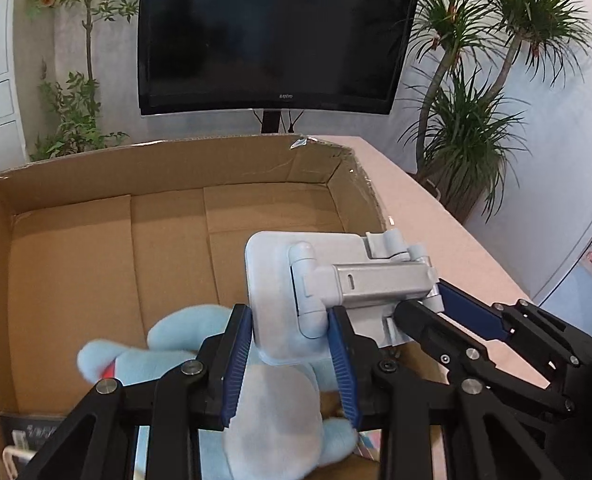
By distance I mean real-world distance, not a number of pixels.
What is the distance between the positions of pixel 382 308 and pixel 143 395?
0.124 meters

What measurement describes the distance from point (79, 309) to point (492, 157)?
1.416 metres

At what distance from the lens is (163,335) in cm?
19.0

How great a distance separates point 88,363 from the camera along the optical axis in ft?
0.486

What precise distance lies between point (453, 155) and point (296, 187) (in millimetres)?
1085

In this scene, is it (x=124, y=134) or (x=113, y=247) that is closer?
(x=113, y=247)

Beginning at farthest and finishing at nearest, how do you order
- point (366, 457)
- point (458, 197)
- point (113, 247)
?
point (458, 197) > point (113, 247) > point (366, 457)

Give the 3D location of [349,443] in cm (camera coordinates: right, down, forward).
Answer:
(4.5, 16.8, 19.1)

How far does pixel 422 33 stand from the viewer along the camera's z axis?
0.942m

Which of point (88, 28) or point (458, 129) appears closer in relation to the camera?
point (88, 28)

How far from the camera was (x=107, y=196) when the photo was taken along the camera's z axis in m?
0.254

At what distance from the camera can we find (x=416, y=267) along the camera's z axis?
15.8 centimetres

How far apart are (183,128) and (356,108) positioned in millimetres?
752

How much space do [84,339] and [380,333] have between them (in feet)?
0.787

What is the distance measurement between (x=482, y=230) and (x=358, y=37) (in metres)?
1.228

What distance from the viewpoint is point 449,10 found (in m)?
0.736

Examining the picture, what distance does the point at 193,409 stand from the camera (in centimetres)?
6.4

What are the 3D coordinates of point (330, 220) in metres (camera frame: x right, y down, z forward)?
(0.042, -0.024, 0.347)

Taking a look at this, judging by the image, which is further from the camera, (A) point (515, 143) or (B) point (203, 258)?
(A) point (515, 143)

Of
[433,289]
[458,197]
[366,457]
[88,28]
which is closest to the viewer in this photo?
[433,289]

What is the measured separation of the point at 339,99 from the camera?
1.080 metres

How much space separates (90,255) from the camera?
228 mm

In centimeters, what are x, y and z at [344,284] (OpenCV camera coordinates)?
(2.3, 2.2, 13.6)
